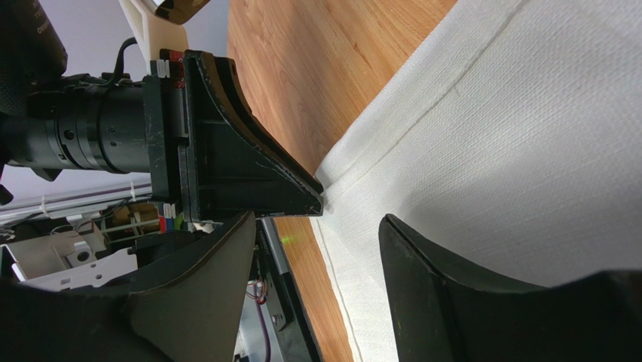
> Relative to my gripper, is the white cloth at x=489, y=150 on the left or the right? Answer in a sentence.
To grasp the white cloth, the jaws have to slide right.
